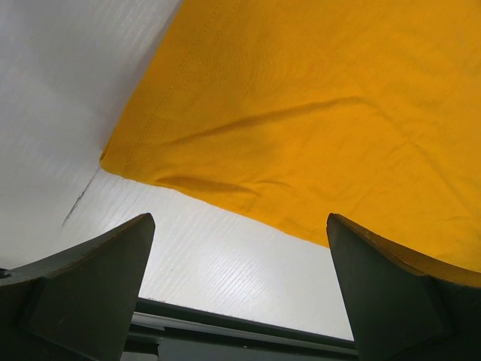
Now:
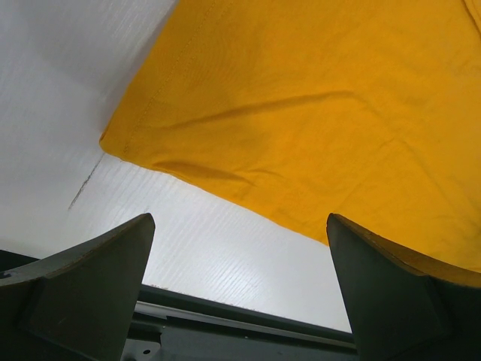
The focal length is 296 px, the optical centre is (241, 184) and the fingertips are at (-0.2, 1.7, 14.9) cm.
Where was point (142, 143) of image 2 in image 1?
[144, 160]
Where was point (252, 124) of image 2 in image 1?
[258, 135]
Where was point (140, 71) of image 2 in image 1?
[139, 88]
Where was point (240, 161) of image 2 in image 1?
[246, 172]
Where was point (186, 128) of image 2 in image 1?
[189, 142]
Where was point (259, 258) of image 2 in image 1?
[261, 269]
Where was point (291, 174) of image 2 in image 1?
[299, 183]
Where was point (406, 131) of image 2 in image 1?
[418, 134]
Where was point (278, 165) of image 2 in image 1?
[285, 174]
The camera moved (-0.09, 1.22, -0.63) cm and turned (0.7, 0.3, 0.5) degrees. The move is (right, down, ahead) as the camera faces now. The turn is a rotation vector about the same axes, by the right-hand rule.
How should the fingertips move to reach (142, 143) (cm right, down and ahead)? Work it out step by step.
Same point in image 1: (144, 160)
Lens distortion: small
With the camera's turn undone = (144, 160) rotated by (-0.7, -0.3, -0.5) degrees = (142, 164)
Shift in y = 164 - 143 = 21 px
Pixels from centre = 164 - 184 = -20 px
Depth = (focal length · move down - pixels from centre · move ahead) / shift = (296 · 1.22 - (-20) · (-0.63)) / 21 = (361.12 - 12.6) / 21 = 348.52 / 21 = 16.6 cm
Right of the camera = (x - centre x) · depth / focal length = (142 - 241) · 16.6 / 296 = -5.6 cm
Down from the camera = (y - centre y) · depth / focal length = (143 - 184) · 16.6 / 296 = -2.3 cm
Offset = (right, down, depth) - fingertips = (-5.6, -2.3, 16.6) - (-0.2, 1.7, 14.9) = (-5.4, -4.0, 1.7) cm
Between the fingers? no
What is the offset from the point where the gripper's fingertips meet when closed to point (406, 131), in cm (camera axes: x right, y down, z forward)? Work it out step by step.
Same point in image 1: (418, 134)
Lens distortion: small
With the camera's turn undone = (418, 134) rotated by (-0.7, -0.3, -0.5) degrees = (415, 136)
Shift in x = 415 - 406 = 9 px, too small to triangulate
Estimated depth ≈ 24.6 cm
Right of the camera = (x - centre x) · depth / focal length = (406 - 241) · 24.6 / 296 = 13.7 cm
Down from the camera = (y - centre y) · depth / focal length = (131 - 184) · 24.6 / 296 = -4.4 cm
Offset = (right, down, depth) - fingertips = (13.7, -4.4, 24.6) - (-0.2, 1.7, 14.9) = (13.9, -6.1, 9.7) cm
Between the fingers? no
